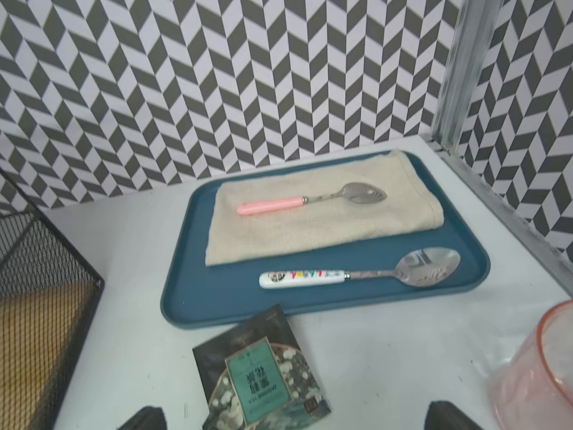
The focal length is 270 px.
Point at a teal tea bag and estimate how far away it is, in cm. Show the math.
Position in the image: (260, 382)
Opposite edges: (209, 409), (305, 360)
Size in the image = sqrt((305 - 209)^2 + (409 - 360)^2) = 108 px
Physical size: about 8.1 cm
Depth = focal length * physical size / size in the image = 270 * 8.1 / 108 = 20.2 cm
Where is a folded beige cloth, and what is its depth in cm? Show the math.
Position in the image: (324, 237)
Opposite edges: (210, 226), (427, 188)
Size in the image = sqrt((427 - 210)^2 + (226 - 188)^2) = 220 px
Physical size: about 27.3 cm
Depth = focal length * physical size / size in the image = 270 * 27.3 / 220 = 33.5 cm
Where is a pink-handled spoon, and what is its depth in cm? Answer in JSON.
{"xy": [273, 207], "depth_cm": 35.4}
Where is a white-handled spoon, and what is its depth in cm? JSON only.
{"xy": [302, 278], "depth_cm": 27.3}
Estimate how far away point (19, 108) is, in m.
0.385
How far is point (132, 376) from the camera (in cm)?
24.7
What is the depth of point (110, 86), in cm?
38.0
